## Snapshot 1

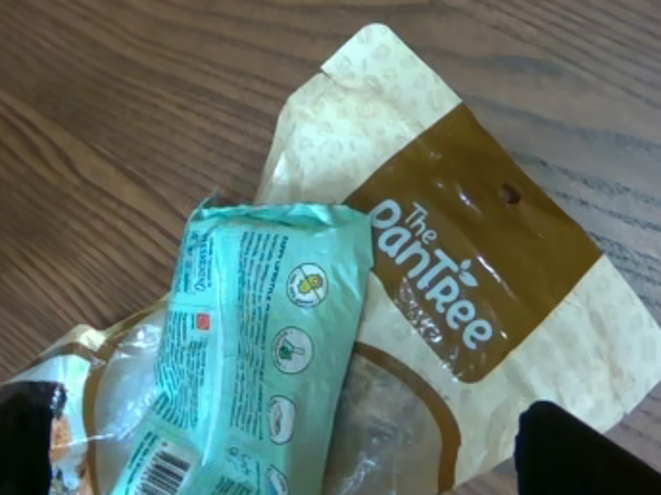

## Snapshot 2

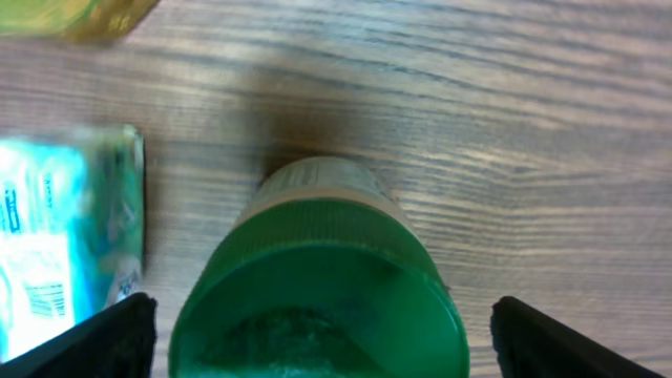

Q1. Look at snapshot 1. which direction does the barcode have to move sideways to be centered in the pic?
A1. Right.

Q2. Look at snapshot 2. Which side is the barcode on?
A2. Left.

